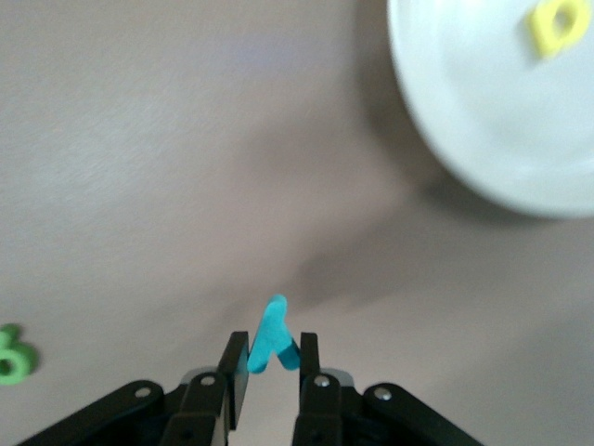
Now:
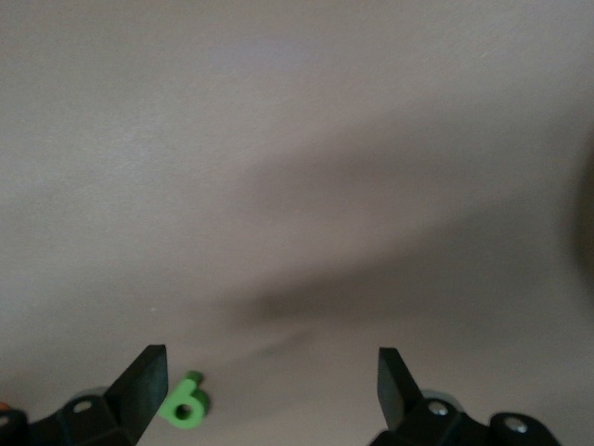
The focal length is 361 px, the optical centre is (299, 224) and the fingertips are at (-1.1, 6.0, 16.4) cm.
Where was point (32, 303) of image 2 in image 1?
out of view
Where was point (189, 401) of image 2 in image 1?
[7, 355]
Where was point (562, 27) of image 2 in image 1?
out of view
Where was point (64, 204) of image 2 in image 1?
out of view
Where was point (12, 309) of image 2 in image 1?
out of view
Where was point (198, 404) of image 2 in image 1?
[20, 358]
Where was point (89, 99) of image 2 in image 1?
out of view
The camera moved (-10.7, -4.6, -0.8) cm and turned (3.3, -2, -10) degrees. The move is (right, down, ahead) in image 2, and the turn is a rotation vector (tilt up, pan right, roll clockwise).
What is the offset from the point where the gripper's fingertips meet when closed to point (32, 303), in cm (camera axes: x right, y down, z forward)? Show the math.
Match in image 1: out of view, so can't triangulate
Depth by eye ≈ 20.7 cm
Right of the camera ≈ -15.5 cm
Down from the camera ≈ 4.6 cm
Offset = (right, down, depth) - fingertips = (-15.5, 4.6, 20.7) - (-1.1, 6.0, 16.4) = (-14.4, -1.4, 4.3) cm
If I closed now, would that point be between the fingertips? no
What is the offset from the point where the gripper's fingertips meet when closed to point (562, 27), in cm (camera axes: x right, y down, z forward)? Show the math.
Match in image 1: out of view, so can't triangulate
Depth by eye ≈ 17.7 cm
Right of the camera ≈ 13.1 cm
Down from the camera ≈ -9.8 cm
Offset = (right, down, depth) - fingertips = (13.1, -9.8, 17.7) - (-1.1, 6.0, 16.4) = (14.2, -15.8, 1.3) cm
If I closed now, would that point be between the fingertips? no
